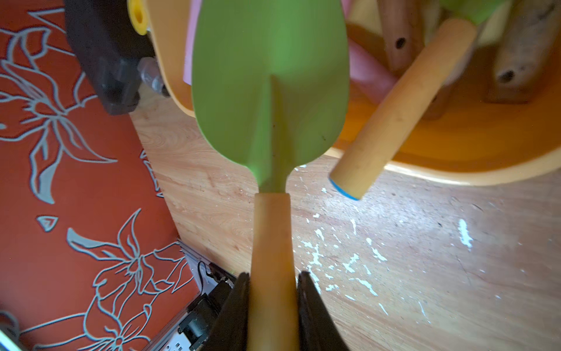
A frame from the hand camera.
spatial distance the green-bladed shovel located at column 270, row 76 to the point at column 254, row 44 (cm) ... 1.5
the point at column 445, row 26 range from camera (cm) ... 12.2
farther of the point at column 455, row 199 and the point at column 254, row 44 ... point at column 455, row 199
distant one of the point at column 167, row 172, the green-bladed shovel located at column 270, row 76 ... point at column 167, row 172
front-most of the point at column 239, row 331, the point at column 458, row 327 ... point at column 239, row 331
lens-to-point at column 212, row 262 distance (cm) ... 62.9
